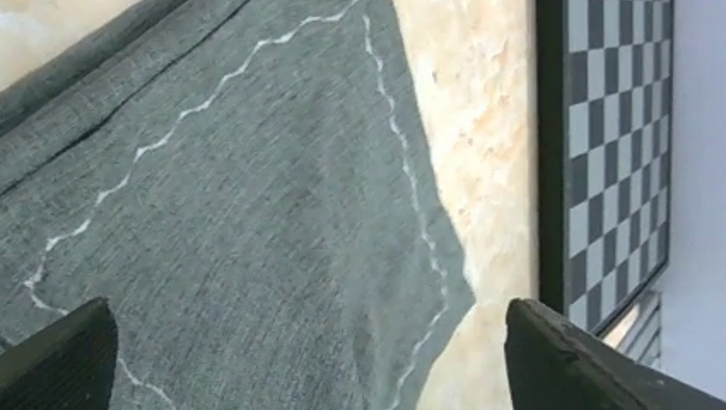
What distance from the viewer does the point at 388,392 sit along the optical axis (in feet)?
1.24

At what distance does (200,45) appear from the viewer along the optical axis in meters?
0.25

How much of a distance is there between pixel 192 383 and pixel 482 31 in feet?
0.92

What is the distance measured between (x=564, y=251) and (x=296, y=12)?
31.1 cm

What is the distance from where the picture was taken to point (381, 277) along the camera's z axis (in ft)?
1.18

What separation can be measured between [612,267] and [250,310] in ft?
1.36

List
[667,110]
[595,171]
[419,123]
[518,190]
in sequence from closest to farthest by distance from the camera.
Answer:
[419,123], [518,190], [595,171], [667,110]

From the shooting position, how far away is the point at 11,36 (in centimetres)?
20.3

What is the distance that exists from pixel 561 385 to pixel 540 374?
11 mm

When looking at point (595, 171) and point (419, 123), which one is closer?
point (419, 123)

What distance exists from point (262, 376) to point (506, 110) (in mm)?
265

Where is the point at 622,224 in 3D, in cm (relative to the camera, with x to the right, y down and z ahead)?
(21.4, 1.7, 62.8)

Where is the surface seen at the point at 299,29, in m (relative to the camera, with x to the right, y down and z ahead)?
(-0.025, -0.067, 0.286)

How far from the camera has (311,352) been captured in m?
0.31

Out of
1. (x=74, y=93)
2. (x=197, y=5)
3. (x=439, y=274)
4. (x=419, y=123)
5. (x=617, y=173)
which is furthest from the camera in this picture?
(x=617, y=173)

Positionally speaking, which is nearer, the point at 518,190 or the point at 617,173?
the point at 518,190

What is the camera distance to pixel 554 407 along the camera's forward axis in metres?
0.12

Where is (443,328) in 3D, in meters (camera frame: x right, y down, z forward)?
(0.045, 0.070, 0.422)

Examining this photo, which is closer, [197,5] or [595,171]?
[197,5]

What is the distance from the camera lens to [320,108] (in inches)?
12.28

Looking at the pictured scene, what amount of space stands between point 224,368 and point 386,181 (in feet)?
0.43

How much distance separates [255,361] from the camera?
0.923ft

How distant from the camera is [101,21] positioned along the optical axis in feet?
0.74
